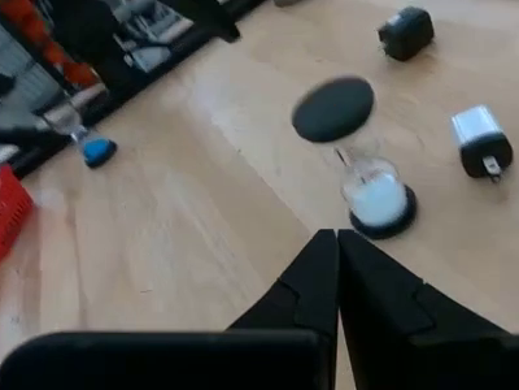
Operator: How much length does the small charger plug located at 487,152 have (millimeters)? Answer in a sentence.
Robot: Taking its longest dimension, the small charger plug located at 487,152 measures about 51 millimeters.
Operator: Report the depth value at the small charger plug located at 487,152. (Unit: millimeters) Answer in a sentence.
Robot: From the lens, the small charger plug located at 487,152 is about 253 millimeters away.
